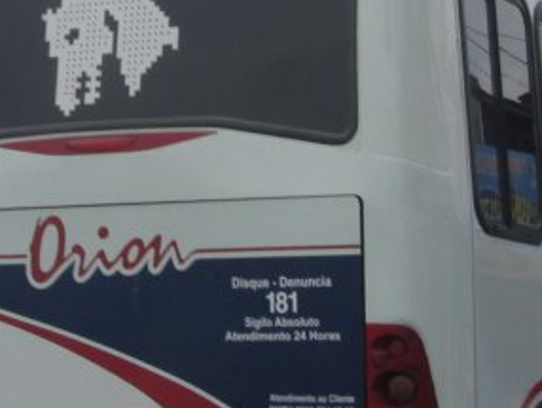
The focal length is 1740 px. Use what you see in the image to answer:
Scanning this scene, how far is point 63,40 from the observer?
6620mm

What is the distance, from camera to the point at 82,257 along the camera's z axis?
6404 millimetres

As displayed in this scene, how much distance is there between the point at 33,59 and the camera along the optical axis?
666cm

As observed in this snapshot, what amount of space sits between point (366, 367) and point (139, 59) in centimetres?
147

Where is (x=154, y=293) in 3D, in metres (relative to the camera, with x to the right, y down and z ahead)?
(-0.42, 0.32, 6.26)

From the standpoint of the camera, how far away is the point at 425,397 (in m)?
5.76

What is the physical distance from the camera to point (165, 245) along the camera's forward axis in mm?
6237

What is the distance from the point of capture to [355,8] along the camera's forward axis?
19.9ft

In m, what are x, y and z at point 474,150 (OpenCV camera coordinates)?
(0.72, -0.19, 6.15)

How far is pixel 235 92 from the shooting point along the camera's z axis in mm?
6230

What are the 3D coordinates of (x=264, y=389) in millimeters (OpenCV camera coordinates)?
(-24, 643, 6011)

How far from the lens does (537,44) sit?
6.78 meters

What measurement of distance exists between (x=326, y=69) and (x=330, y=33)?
5.2 inches

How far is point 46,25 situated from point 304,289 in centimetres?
153

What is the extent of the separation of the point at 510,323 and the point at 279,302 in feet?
2.81

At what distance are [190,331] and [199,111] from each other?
2.58 ft

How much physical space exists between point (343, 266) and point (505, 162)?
2.86ft

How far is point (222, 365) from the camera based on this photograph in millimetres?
6094
